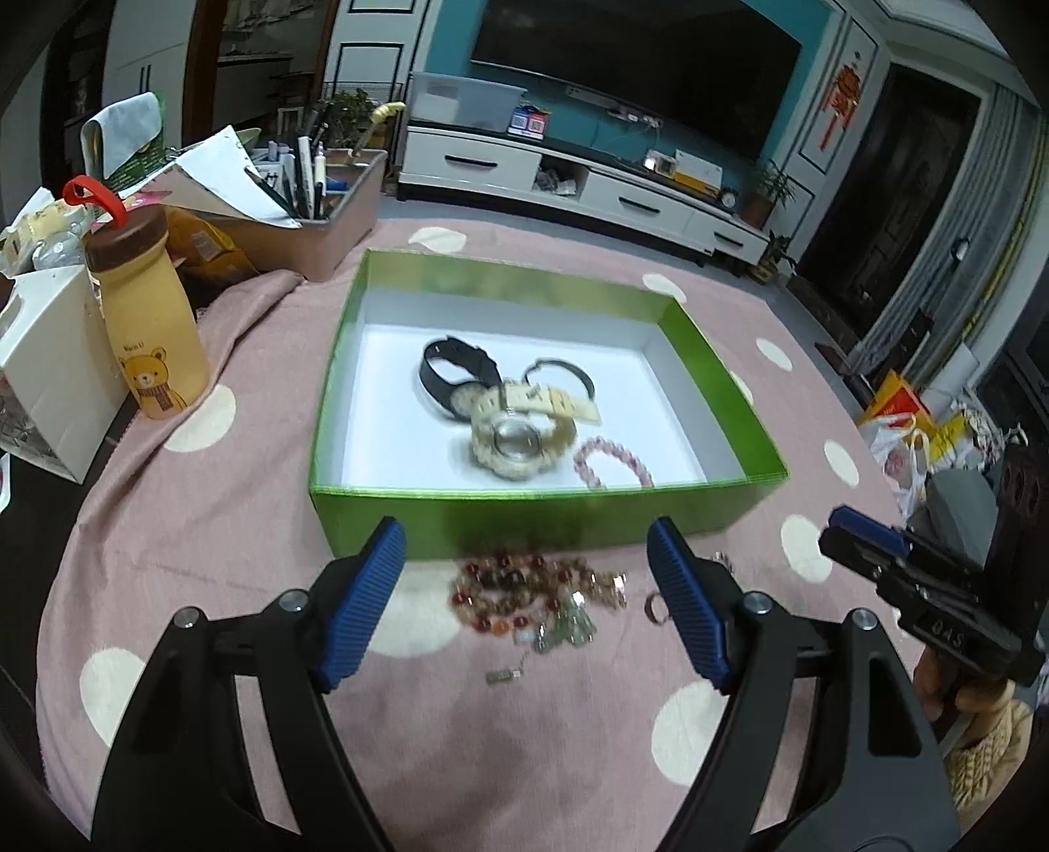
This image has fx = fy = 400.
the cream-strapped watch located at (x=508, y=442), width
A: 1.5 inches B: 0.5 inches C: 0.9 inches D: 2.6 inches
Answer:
D
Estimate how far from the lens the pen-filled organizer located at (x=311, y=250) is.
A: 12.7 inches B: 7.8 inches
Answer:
A
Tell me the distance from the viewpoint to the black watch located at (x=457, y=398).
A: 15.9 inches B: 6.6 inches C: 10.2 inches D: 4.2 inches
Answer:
C
